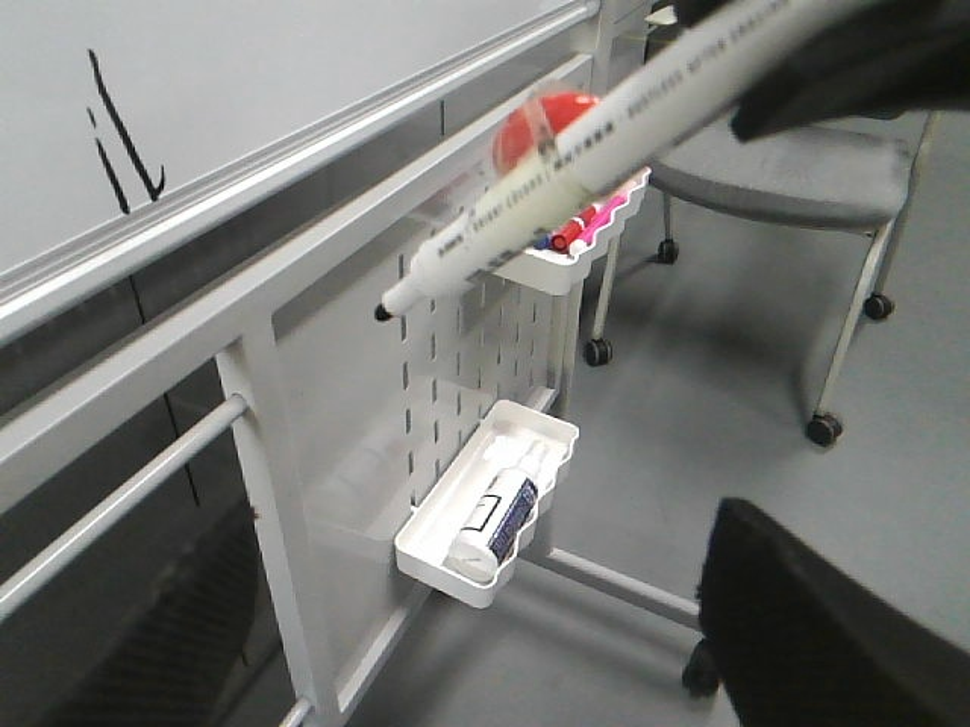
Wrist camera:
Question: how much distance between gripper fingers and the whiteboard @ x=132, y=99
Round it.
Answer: 8 inches

